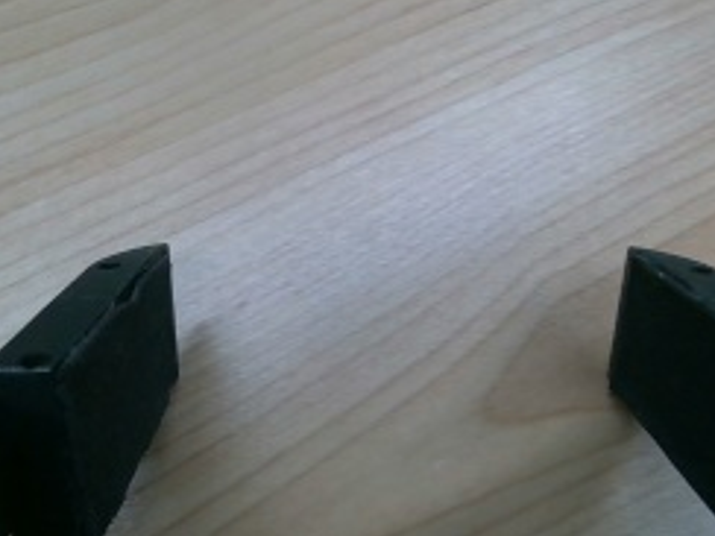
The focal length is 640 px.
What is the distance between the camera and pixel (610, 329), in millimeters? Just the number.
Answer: 112
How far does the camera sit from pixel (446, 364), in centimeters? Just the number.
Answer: 10.7
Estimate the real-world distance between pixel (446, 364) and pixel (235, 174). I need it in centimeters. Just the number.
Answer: 5.3
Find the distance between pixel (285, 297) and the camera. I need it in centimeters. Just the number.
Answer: 11.1
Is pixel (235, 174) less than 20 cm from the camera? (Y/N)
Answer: Y
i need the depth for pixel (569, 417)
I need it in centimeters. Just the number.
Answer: 10.5
